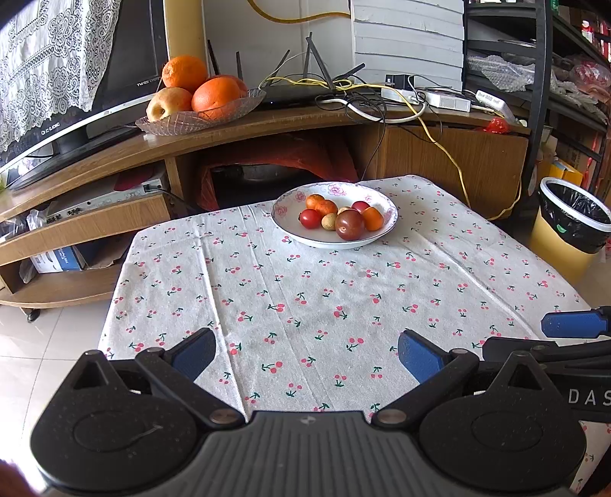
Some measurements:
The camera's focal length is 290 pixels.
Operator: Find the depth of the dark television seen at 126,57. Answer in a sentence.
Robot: The depth is 0.419 metres.
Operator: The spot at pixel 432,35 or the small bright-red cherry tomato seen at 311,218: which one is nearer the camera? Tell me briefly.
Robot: The small bright-red cherry tomato seen at 311,218.
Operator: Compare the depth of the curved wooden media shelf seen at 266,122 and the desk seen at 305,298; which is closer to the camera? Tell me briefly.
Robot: The desk, by the look of it.
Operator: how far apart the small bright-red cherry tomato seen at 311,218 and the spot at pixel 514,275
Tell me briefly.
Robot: roughly 0.294 metres
